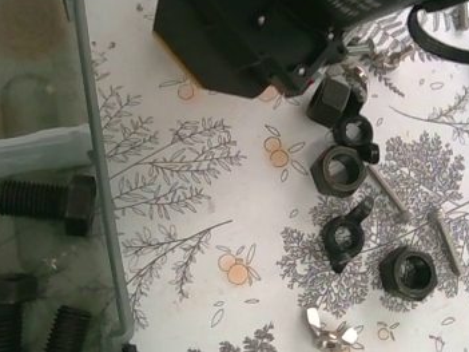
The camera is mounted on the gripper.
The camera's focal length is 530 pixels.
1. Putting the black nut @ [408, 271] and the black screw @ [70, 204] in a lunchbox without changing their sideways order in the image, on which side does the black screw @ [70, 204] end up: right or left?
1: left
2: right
1
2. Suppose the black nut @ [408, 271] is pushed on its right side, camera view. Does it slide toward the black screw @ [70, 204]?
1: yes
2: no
1
